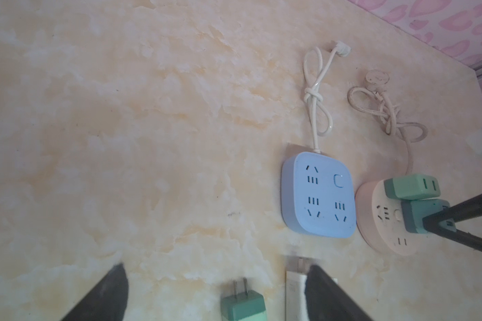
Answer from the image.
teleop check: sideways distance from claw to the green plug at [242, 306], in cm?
Maybe 3.0 cm right.
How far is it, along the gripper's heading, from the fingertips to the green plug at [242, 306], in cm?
That'd be 7.6 cm.
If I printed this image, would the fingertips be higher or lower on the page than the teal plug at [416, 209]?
The fingertips are lower in the image.
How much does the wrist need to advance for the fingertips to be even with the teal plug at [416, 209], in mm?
Around 185 mm to go.
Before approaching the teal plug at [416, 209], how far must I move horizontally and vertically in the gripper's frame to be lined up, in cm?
Aligning the claw with the teal plug at [416, 209] in the gripper's own frame takes 28.4 cm right and 12.8 cm down.
